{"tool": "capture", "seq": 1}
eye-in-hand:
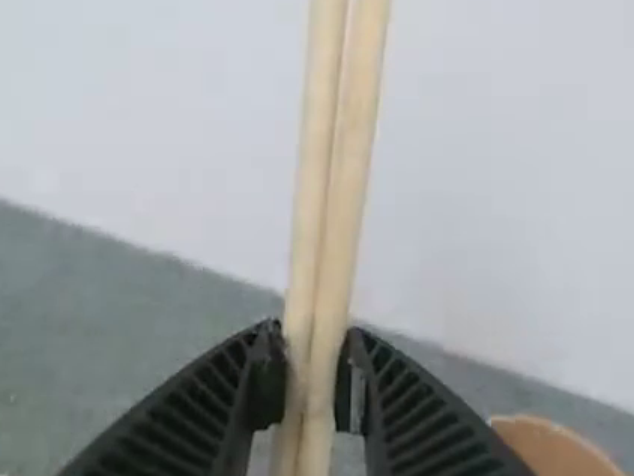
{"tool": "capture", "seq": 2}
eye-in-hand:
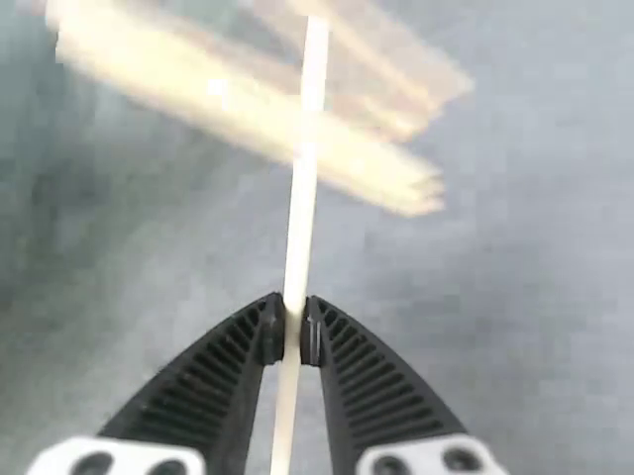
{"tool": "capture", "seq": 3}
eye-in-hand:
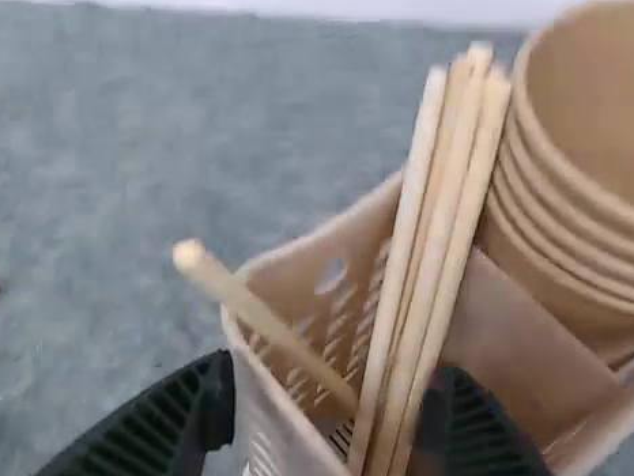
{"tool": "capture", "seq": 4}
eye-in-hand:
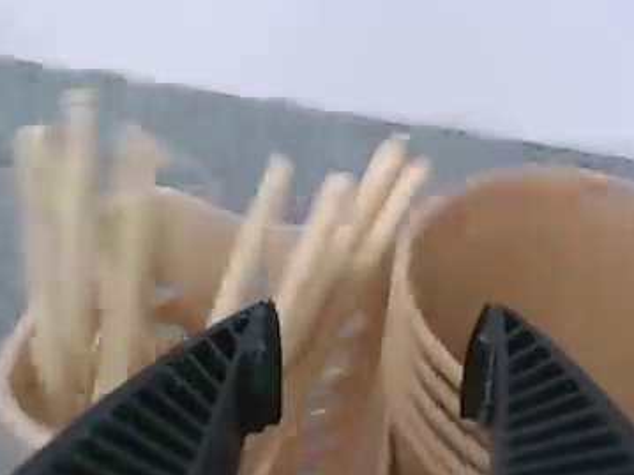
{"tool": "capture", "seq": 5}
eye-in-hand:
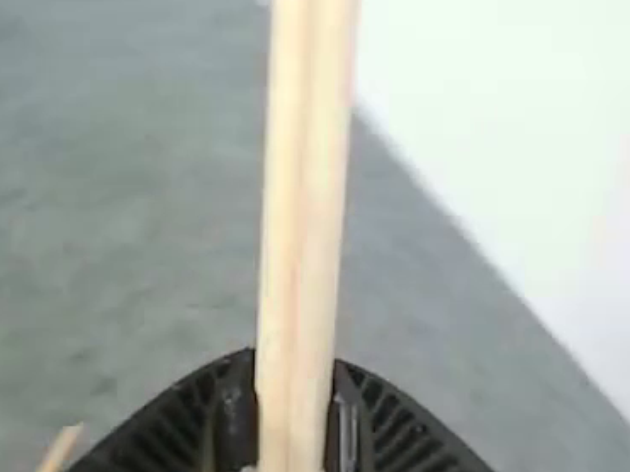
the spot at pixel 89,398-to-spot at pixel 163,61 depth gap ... 124mm
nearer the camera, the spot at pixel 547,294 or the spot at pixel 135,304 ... the spot at pixel 135,304
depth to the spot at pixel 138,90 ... 483mm
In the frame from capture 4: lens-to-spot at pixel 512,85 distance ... 509mm
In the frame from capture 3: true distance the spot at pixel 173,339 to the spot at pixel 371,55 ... 239mm
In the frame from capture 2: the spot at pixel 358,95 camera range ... 226mm
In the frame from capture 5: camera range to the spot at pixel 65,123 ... 451mm
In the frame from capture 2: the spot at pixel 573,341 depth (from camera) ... 263mm
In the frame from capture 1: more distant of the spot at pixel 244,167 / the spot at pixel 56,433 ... the spot at pixel 244,167
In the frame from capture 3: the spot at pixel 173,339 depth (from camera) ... 290mm
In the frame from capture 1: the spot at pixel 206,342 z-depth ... 509mm
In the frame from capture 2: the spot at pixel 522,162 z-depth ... 247mm
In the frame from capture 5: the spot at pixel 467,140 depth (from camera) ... 506mm
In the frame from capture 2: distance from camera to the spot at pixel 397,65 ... 228mm
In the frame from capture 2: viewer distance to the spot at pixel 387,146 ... 233mm
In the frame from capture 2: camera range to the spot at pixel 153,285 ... 219mm
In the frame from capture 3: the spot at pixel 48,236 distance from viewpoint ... 318mm
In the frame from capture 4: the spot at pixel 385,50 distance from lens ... 499mm
